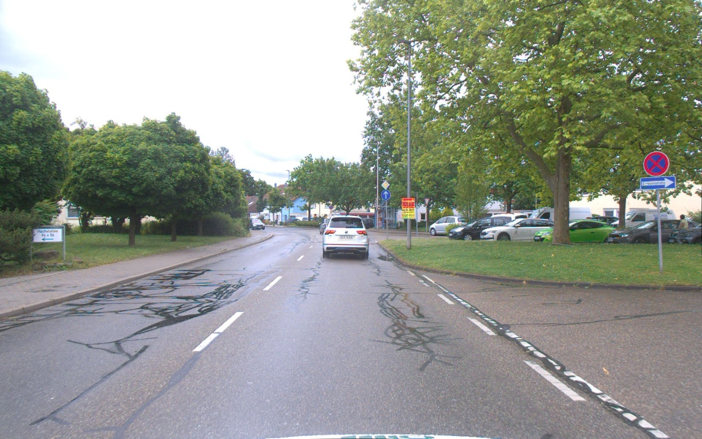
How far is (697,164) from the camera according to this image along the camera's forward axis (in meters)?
23.7

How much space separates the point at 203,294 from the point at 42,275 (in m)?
6.25

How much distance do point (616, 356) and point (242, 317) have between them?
5469 millimetres

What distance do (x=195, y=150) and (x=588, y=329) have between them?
70.0 ft

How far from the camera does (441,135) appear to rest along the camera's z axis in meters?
27.9

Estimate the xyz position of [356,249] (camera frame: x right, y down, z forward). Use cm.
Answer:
(-1, 120, 2216)

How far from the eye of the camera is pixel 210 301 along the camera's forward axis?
11327 mm

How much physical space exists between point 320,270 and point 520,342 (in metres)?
10.8

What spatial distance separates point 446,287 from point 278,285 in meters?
3.97

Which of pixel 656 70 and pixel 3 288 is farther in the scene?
pixel 656 70

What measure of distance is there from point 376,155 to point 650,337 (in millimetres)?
55665

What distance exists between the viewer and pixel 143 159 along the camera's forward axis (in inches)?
974

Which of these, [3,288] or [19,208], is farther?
[19,208]

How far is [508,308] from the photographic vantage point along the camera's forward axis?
10719 mm

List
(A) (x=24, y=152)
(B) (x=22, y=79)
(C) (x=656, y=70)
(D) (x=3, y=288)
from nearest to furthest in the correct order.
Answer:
(D) (x=3, y=288) → (C) (x=656, y=70) → (A) (x=24, y=152) → (B) (x=22, y=79)

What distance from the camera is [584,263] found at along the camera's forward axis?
15.9m

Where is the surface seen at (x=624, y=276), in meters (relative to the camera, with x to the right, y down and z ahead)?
(6.66, 1.44, 14.71)

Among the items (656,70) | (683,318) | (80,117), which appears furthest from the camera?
(80,117)

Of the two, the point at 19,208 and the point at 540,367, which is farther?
the point at 19,208

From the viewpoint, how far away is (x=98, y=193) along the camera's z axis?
80.7 ft

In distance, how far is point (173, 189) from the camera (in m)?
25.4

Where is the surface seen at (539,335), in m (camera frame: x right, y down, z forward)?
(2.56, 1.59, 8.26)

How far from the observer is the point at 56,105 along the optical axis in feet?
63.4
